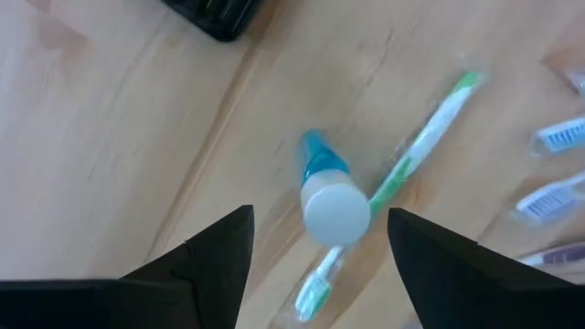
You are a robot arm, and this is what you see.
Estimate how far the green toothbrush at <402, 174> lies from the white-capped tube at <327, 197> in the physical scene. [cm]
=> approximately 9.7 centimetres
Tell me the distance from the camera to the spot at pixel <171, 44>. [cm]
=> approximately 16.8 centimetres
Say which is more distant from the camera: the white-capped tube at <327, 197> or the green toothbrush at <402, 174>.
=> the green toothbrush
